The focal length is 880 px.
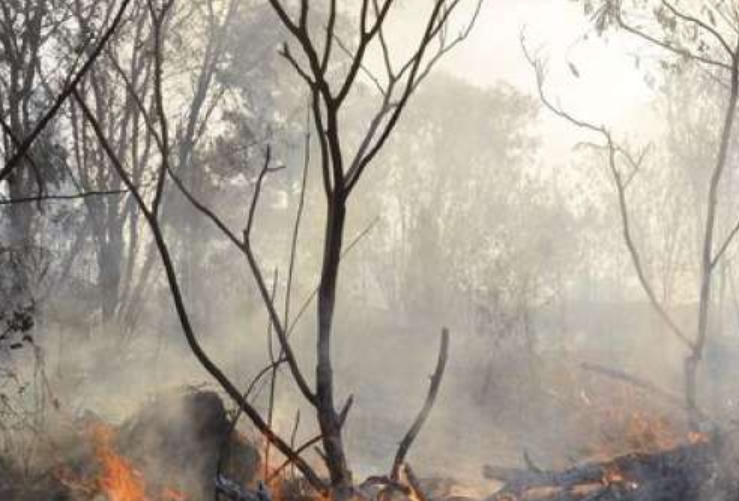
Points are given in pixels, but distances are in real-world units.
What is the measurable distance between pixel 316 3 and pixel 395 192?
17274 mm

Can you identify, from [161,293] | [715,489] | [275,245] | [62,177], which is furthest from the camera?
[275,245]

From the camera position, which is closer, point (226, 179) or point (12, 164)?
point (12, 164)

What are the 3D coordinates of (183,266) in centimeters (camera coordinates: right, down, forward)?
(-519, 51, 2592)

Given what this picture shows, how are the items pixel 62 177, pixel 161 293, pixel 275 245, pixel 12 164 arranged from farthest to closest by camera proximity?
pixel 275 245
pixel 161 293
pixel 62 177
pixel 12 164

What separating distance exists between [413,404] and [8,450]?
1499cm

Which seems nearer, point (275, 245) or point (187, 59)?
point (187, 59)

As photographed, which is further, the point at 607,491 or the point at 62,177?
the point at 62,177

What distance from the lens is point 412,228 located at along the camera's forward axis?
3624 cm

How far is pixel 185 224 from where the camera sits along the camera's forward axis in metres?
23.4

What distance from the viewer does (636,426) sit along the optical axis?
7.61 m

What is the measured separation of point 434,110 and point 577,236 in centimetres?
1191

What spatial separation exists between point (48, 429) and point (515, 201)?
106 ft

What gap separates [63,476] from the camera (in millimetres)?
7620

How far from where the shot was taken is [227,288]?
91.7ft

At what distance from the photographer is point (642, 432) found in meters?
7.40

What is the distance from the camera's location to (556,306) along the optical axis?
133ft

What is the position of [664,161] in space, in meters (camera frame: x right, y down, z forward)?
(11.44, -3.49, 33.28)

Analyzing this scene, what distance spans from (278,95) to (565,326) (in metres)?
15.1

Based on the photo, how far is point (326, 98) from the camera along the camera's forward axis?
9.32 feet

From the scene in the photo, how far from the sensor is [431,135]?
38.0 metres

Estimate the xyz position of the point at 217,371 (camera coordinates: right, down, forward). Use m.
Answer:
(-0.58, 0.47, 3.45)

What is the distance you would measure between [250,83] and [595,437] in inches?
447
